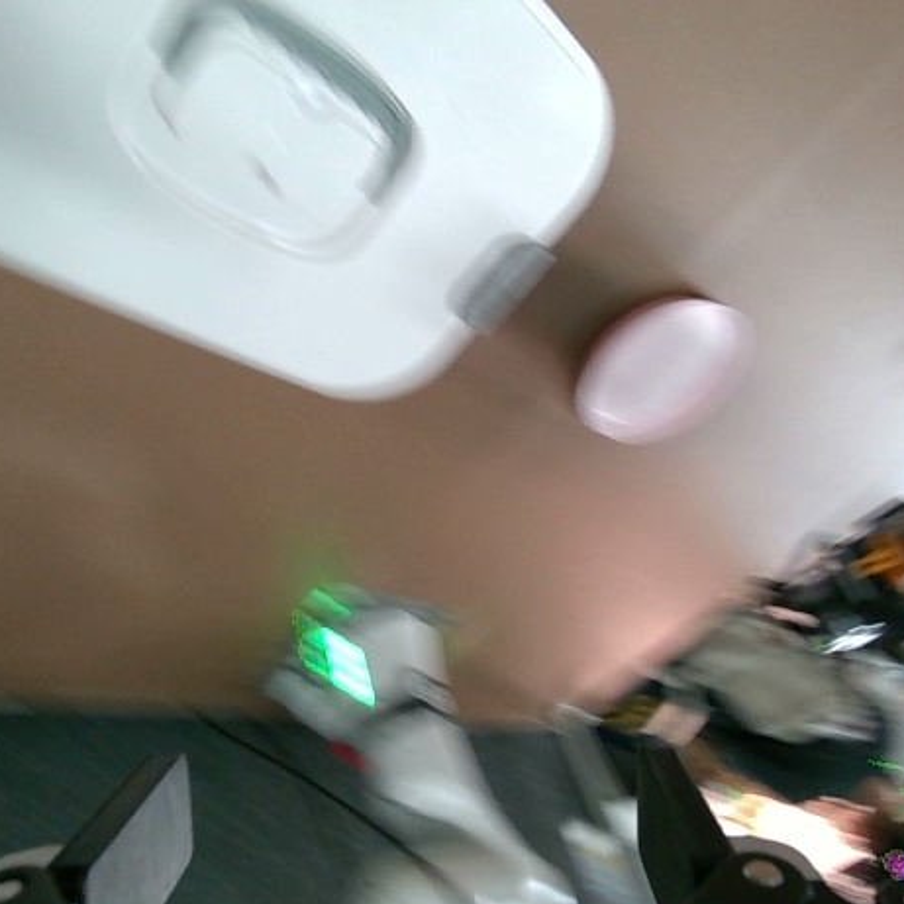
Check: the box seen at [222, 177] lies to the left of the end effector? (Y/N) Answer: Y
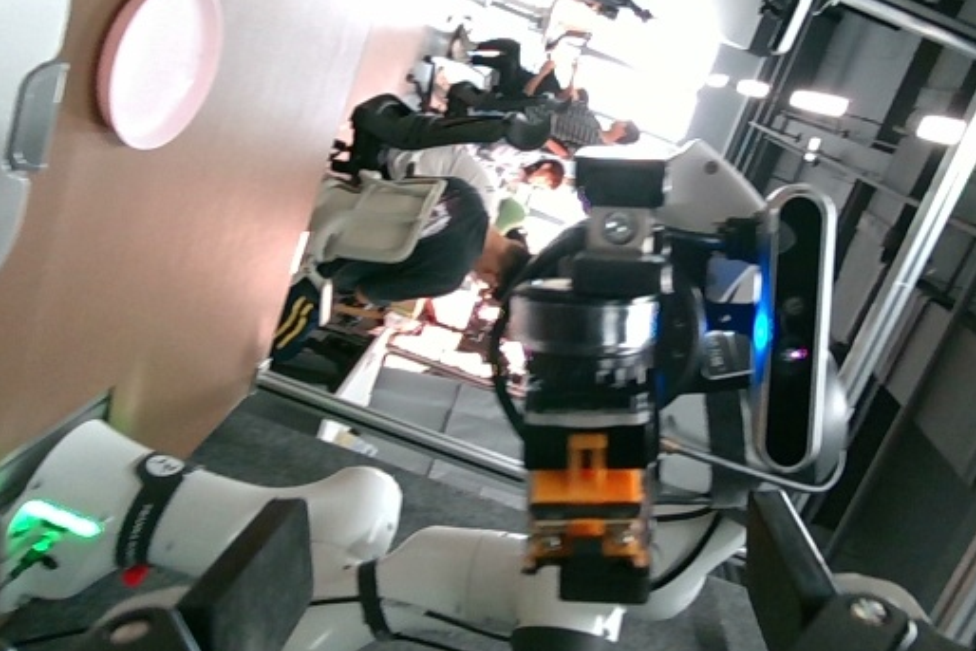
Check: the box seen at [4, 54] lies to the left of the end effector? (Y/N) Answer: Y
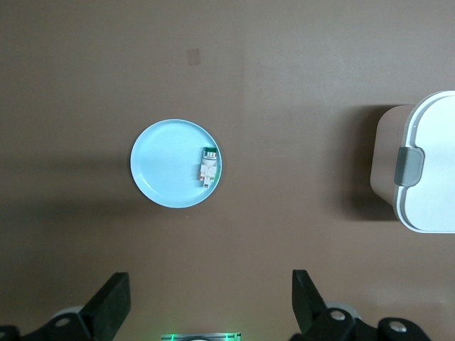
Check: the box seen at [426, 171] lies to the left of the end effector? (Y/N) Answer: N
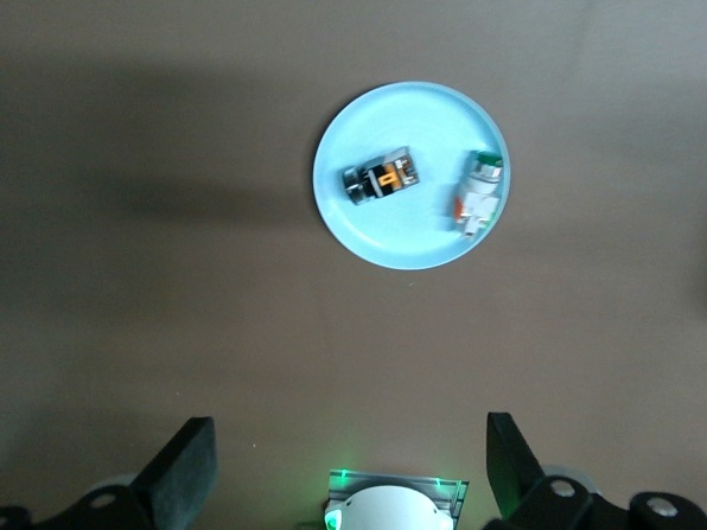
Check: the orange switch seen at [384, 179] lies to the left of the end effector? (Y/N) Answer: N
